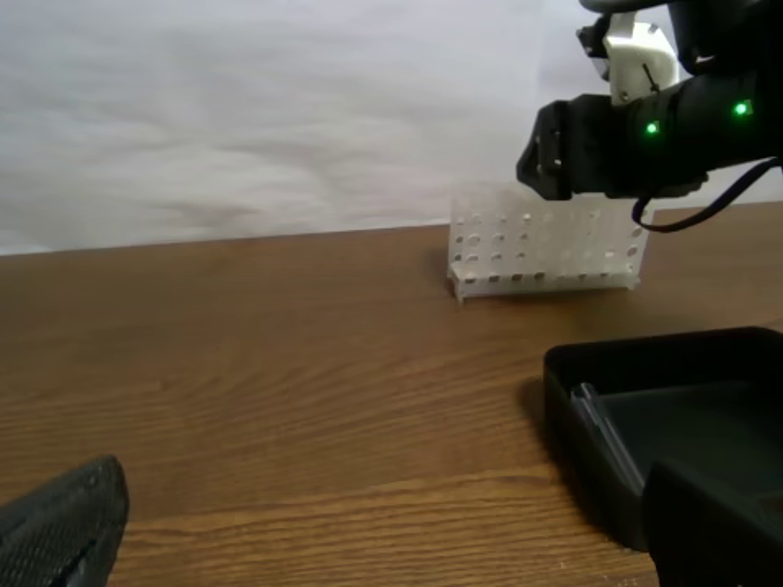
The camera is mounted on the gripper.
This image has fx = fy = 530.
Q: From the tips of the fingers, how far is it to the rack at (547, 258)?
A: 428mm.
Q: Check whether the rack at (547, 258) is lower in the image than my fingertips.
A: No.
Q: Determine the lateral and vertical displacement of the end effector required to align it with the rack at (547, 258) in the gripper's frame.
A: 143mm to the right, then 112mm down.
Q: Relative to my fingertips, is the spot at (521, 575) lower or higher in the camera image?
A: Lower.
